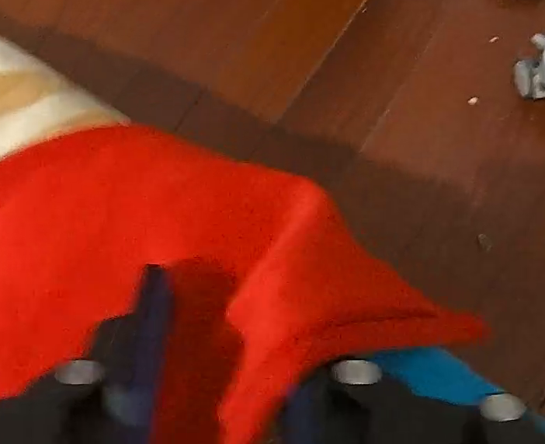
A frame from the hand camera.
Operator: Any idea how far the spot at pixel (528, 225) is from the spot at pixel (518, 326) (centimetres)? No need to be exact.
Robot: about 13 centimetres
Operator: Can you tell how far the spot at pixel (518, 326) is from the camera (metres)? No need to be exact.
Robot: about 0.54 metres
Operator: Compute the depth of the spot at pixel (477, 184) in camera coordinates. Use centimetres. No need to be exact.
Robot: about 58 centimetres
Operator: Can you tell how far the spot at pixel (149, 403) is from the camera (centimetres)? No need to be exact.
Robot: about 8 centimetres
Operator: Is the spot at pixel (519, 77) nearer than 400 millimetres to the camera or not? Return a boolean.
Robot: false
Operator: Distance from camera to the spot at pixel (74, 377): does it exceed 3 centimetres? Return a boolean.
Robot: true
